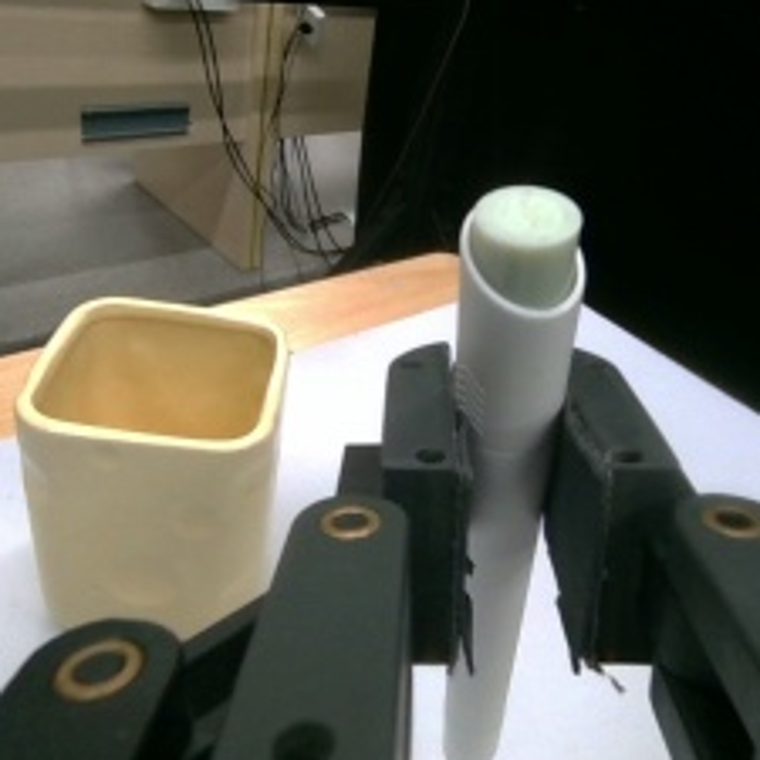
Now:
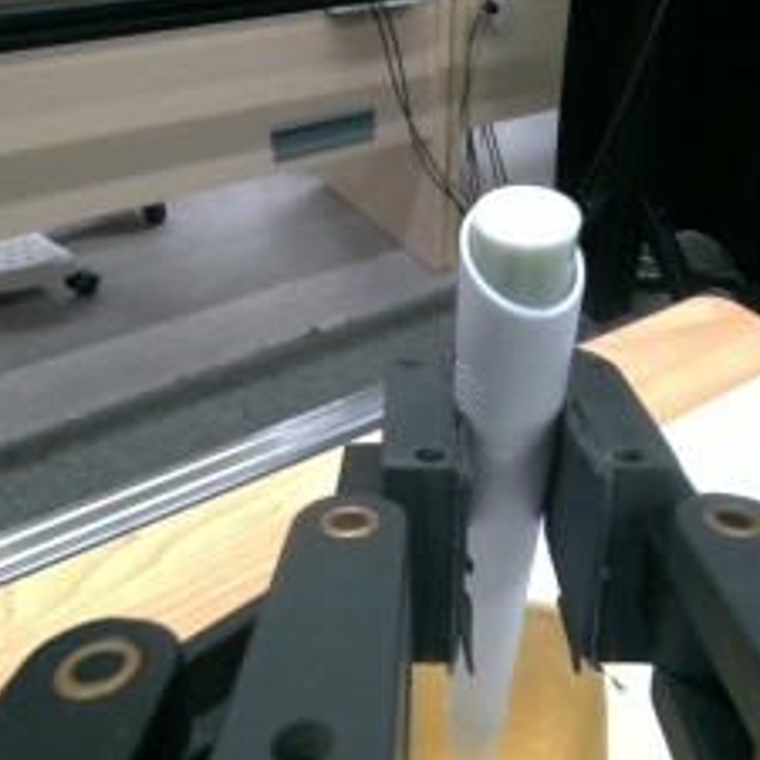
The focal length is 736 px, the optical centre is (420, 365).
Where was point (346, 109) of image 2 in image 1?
[160, 102]
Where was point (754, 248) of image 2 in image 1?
hidden
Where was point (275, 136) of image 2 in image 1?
[85, 118]
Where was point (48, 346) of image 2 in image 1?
out of view
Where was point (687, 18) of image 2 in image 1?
[472, 61]
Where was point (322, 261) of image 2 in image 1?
[127, 253]
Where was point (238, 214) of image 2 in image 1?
[39, 200]
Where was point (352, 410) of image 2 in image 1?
hidden
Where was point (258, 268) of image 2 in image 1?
[58, 253]
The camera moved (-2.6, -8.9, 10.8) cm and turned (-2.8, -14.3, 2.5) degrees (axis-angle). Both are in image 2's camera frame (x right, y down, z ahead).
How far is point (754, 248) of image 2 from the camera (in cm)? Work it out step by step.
Same point in image 1: hidden, so can't triangulate
Estimated depth ≈ 143.4 cm
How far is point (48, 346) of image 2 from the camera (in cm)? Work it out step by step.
Same point in image 1: out of view, so can't triangulate
Estimated depth ≈ 147.4 cm
